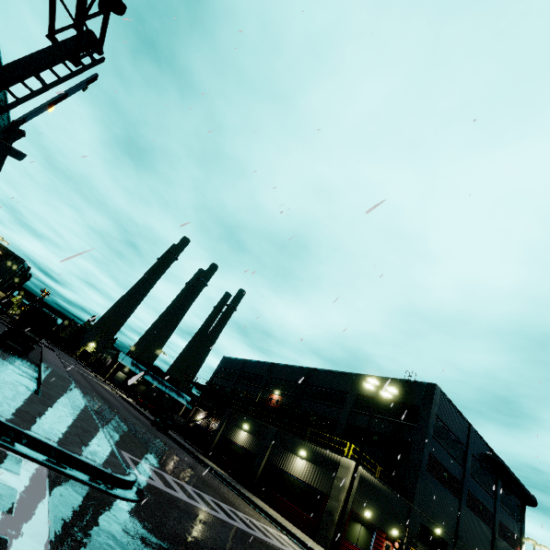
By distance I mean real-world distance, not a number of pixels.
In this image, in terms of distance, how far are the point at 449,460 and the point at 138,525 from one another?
30679mm

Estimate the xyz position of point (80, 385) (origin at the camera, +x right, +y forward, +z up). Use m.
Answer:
(-17.86, 26.64, -10.08)

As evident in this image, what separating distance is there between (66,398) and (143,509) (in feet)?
29.9

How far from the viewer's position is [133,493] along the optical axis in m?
7.26

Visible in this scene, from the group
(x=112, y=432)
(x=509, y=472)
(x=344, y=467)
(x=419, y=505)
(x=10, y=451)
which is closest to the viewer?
(x=10, y=451)

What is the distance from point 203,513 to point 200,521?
4.16ft

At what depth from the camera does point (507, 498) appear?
34121mm

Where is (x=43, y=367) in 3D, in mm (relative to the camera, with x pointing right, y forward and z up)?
(-15888, 19871, -6279)

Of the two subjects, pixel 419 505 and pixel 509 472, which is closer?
pixel 419 505

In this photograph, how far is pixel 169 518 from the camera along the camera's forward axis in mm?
7388

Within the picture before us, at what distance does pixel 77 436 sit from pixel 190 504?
177 inches

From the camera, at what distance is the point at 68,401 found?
507 inches

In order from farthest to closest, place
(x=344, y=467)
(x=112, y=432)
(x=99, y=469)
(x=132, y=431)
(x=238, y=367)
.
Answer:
(x=238, y=367)
(x=344, y=467)
(x=132, y=431)
(x=112, y=432)
(x=99, y=469)

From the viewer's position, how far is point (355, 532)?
18954mm

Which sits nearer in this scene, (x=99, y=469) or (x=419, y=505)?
(x=99, y=469)

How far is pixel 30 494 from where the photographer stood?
4.61 meters

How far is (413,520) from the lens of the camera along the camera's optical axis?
22297 mm

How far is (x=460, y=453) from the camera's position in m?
29.0

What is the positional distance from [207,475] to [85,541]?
18134mm

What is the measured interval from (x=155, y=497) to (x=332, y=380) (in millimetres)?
30515

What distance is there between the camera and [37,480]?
203 inches

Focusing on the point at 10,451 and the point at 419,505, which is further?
the point at 419,505

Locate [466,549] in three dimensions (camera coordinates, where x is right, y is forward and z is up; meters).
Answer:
(17.03, 26.77, -24.44)
